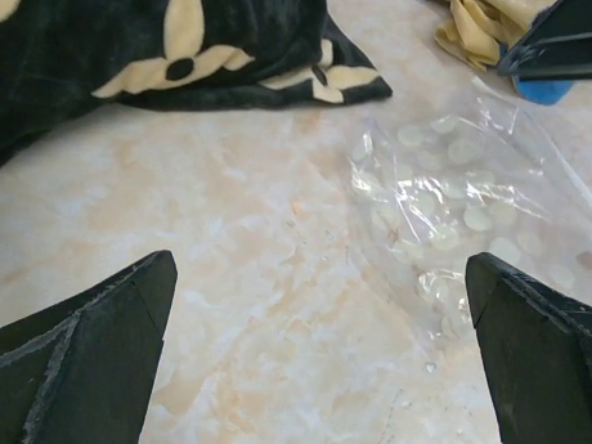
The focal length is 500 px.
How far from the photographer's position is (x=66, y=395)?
0.09m

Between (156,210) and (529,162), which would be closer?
(156,210)

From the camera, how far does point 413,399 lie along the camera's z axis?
1.298 feet

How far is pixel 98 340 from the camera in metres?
0.10

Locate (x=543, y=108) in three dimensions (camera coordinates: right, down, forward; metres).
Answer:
(0.310, -0.141, 0.607)

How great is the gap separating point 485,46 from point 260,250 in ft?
1.29

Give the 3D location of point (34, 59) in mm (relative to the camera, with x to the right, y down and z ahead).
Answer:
(-206, -128, 398)

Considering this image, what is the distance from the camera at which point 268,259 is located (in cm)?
45.1

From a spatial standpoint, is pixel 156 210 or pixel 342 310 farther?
pixel 156 210

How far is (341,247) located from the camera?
466mm

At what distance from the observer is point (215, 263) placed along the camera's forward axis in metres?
0.44

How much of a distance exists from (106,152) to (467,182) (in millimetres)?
371

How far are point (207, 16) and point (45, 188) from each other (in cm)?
21.7

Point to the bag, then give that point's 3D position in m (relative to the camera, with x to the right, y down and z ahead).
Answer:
[453, 206], at (0.161, -0.016, 0.506)

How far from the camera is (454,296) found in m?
0.45

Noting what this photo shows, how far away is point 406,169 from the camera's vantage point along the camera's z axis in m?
0.53

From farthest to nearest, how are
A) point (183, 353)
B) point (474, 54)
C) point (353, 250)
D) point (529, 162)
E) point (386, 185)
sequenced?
point (474, 54) > point (529, 162) > point (386, 185) > point (353, 250) > point (183, 353)

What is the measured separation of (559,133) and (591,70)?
267 millimetres
